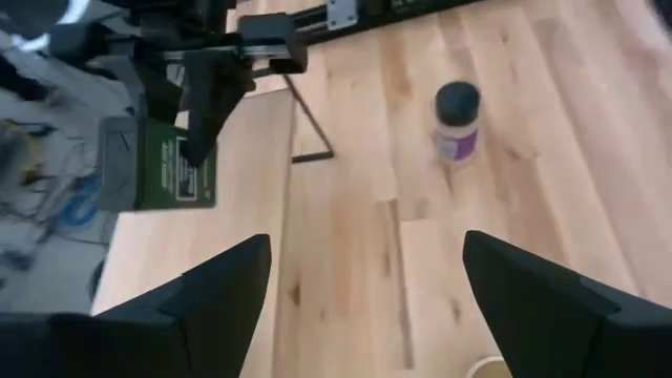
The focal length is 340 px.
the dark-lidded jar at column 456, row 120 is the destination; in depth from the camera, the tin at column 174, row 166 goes farther
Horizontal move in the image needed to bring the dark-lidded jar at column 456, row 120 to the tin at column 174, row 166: left.
